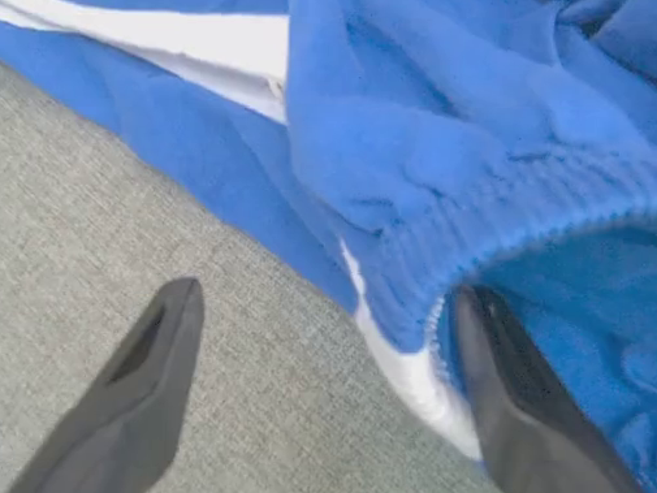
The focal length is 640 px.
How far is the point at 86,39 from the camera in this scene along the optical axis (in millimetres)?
188

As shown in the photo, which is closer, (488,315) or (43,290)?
(488,315)

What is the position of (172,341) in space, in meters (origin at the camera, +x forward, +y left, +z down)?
(0.090, 0.022, 0.013)

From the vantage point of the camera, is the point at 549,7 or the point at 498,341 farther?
the point at 549,7

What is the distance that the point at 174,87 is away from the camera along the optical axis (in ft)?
0.57

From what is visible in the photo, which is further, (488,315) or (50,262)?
(50,262)

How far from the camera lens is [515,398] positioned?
3.36 inches

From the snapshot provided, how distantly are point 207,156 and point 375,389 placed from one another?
0.07 metres

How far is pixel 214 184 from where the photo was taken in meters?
0.17

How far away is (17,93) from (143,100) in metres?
0.06

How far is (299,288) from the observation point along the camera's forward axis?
0.16m

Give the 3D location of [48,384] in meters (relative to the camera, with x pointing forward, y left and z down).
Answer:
(0.171, 0.075, 0.037)

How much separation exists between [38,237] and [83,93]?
0.04 meters

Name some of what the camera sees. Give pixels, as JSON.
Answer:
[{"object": "gathered waistband", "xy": [643, 191]}]

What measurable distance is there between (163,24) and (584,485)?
6.04 inches

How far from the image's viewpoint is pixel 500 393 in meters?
0.09

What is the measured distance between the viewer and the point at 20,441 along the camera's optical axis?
16.8 cm

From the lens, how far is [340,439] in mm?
148
